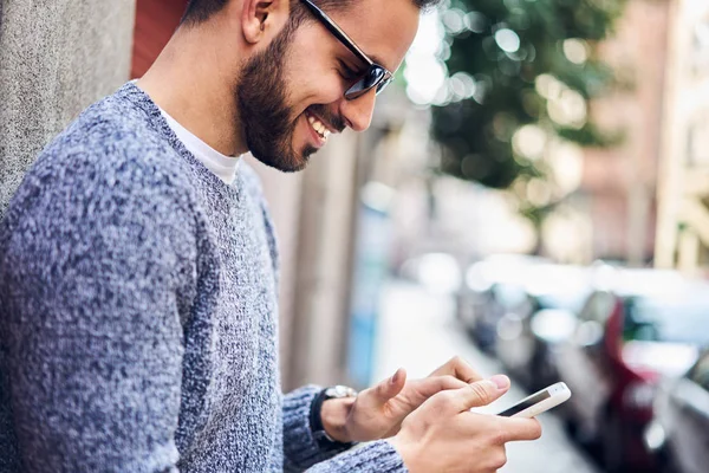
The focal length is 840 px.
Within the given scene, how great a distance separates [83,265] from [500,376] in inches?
33.4

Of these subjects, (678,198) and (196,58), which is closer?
(196,58)

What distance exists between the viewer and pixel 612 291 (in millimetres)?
8336

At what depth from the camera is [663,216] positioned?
92.7ft

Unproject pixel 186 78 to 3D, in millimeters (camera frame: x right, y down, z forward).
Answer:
(-284, -266, 1408)

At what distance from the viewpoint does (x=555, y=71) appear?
8797 mm

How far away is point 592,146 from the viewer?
38.5 ft

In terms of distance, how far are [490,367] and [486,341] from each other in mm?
1576

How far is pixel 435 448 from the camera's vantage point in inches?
54.6

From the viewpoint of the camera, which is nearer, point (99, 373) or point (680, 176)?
point (99, 373)

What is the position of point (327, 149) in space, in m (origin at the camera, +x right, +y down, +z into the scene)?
(-0.24, -0.77, 7.39)

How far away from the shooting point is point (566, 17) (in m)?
8.39

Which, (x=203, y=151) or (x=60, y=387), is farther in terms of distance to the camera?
(x=203, y=151)

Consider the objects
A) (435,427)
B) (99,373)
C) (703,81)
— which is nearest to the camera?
(99,373)

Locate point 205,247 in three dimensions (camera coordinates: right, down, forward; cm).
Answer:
(-22, 2, 124)

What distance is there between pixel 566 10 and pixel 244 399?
25.2 feet

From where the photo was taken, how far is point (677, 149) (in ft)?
90.6

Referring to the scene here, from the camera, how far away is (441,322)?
2192 centimetres

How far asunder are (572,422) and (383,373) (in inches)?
148

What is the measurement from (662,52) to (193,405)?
97.5 ft

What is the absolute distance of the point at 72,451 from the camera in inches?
42.0

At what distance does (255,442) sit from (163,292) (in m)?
0.46

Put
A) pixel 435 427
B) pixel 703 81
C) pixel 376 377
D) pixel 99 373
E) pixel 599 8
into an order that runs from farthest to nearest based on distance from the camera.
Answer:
pixel 703 81, pixel 376 377, pixel 599 8, pixel 435 427, pixel 99 373
